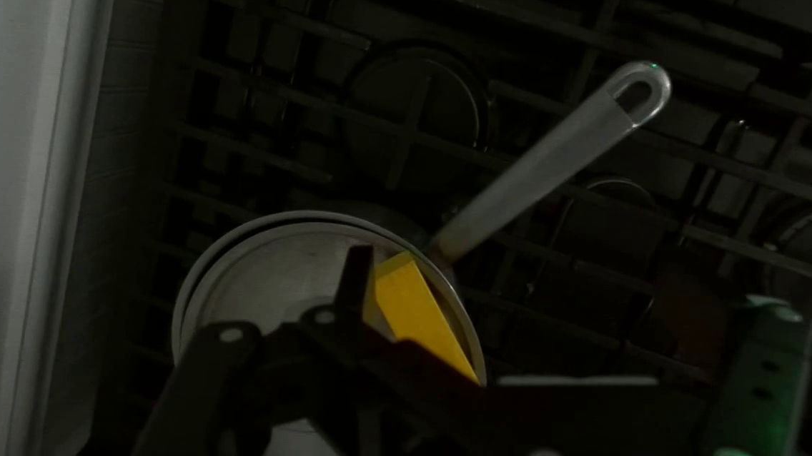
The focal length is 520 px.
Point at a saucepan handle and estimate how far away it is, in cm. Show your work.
Position in the image: (550, 163)
Opposite edges: (448, 261), (663, 69)
Span in pixels = √((663 - 448)² + (261 - 69)²) = 288 px
Actual span ≈ 14.8 cm
Distance from the camera = focal length × actual span / span in pixels = 520 × 14.8 / 288 = 26.7 cm
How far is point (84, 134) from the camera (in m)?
0.461
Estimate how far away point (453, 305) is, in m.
0.292
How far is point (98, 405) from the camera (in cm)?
46.8
